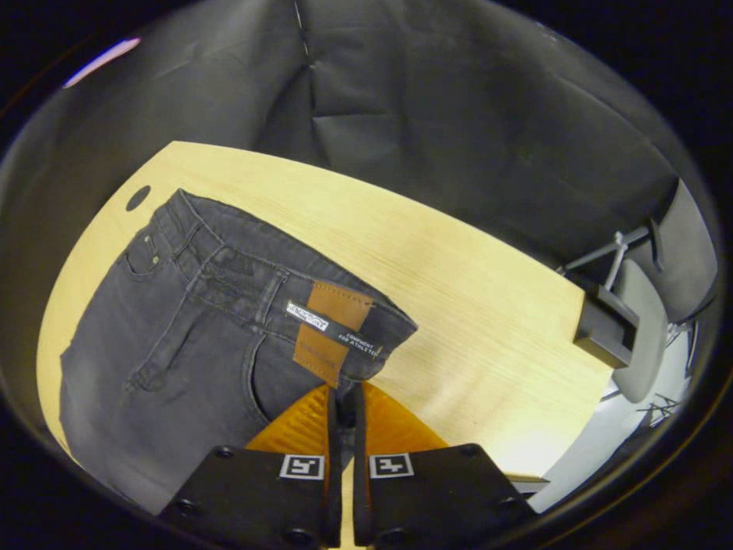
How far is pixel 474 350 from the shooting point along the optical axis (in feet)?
0.554

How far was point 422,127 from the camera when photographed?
0.552 m

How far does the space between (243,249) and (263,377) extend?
115mm

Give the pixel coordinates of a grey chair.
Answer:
(649, 348)

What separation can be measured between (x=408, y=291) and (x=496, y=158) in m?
0.665

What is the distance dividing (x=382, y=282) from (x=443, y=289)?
49 mm

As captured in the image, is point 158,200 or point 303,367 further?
point 158,200

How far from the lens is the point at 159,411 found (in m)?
0.114

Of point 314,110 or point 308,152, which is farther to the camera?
point 308,152

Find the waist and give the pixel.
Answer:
[281,289]

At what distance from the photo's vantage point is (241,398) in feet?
0.431

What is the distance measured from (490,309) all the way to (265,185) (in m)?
0.262

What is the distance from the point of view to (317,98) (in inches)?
19.48

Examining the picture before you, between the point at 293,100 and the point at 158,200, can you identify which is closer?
the point at 158,200

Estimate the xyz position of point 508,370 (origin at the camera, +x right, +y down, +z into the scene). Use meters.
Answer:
(0.113, 0.082, 0.160)

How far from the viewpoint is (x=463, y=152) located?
0.603m

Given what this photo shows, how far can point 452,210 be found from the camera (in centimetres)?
85.3

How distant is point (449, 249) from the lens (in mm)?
207

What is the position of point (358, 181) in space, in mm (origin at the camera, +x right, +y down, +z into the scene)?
(-6, -109, 243)
